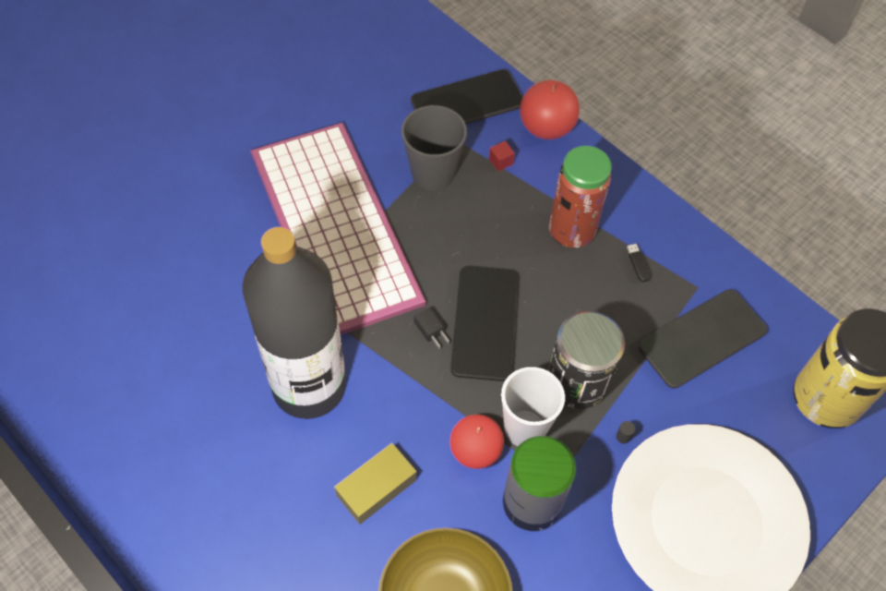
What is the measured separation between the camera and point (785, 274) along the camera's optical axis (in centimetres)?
210.7

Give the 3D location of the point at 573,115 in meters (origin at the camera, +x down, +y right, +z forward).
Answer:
(-0.238, 0.173, 1.341)

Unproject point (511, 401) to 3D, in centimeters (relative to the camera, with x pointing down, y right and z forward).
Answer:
(12.0, 7.8, 114.7)

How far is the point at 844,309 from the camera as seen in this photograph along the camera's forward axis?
206.9 cm

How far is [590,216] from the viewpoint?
1234 millimetres

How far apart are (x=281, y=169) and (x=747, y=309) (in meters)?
0.62

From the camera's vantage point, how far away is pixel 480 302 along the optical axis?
1.25 meters

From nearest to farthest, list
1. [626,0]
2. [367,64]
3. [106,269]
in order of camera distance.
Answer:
[106,269], [367,64], [626,0]

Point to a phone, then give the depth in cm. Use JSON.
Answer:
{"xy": [474, 96], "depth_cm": 141.1}

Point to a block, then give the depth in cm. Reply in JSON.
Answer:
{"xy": [376, 483], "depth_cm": 110.5}

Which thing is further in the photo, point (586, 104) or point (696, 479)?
point (586, 104)

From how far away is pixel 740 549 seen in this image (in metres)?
1.10

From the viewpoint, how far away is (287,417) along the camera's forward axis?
117.3 centimetres

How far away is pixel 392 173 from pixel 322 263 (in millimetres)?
383

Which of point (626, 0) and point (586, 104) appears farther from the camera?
point (626, 0)

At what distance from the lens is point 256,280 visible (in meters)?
0.96

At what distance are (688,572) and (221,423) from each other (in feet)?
1.79

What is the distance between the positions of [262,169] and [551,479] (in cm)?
58.5

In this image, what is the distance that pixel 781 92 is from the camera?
2356 mm
